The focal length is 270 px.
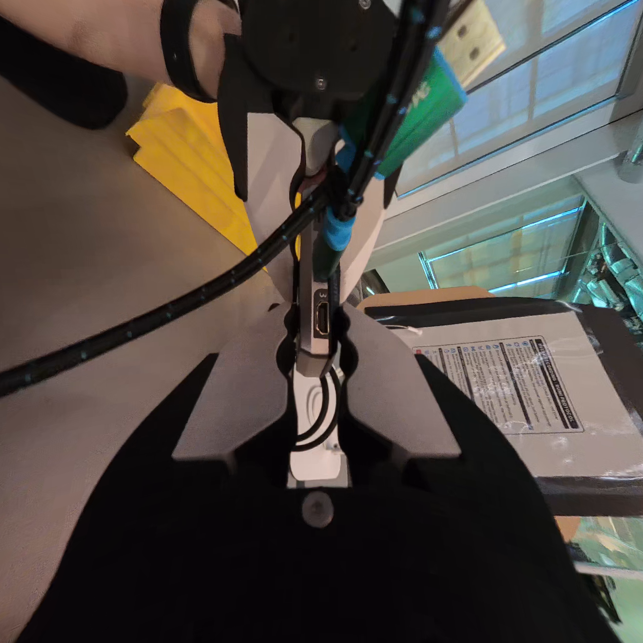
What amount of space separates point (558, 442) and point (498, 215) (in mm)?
3641

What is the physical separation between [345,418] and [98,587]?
5.4cm

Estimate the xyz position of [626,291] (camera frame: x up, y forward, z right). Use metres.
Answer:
(0.320, 2.909, 3.288)

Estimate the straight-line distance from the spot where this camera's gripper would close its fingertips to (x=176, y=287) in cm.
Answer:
24.4

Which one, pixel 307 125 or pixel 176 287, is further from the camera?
pixel 176 287

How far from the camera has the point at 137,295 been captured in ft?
0.908

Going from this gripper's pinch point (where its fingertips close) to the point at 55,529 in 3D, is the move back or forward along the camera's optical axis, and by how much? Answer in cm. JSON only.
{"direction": "forward", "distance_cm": 4.2}

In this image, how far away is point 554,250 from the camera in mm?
4236

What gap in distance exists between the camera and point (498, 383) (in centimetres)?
36.7

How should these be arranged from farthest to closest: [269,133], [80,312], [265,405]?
[80,312]
[269,133]
[265,405]

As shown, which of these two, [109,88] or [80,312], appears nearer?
[80,312]

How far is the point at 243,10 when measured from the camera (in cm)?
12.5

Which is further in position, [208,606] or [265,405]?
[265,405]

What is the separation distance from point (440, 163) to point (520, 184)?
33.16 inches

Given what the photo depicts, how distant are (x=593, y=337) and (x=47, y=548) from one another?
1.954ft

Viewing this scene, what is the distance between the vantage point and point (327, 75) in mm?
127

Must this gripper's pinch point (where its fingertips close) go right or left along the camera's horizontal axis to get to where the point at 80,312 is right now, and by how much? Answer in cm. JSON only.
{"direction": "left", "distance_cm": 20.5}

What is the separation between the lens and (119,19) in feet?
0.620

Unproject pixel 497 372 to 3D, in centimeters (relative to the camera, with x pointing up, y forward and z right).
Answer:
(-7.1, 37.3, 24.4)

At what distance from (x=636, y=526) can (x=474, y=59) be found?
4.689 m

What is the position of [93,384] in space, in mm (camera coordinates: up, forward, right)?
(-53, 226, -191)

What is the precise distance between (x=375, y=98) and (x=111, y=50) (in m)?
0.269

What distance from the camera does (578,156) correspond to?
2.628 m

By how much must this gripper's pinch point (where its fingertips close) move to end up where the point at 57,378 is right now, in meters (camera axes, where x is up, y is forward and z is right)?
(-0.050, 0.063, -0.202)

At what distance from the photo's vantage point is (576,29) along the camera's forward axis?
210.5 centimetres

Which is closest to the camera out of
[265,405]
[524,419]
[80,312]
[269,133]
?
[265,405]

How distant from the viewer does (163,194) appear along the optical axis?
33.6cm
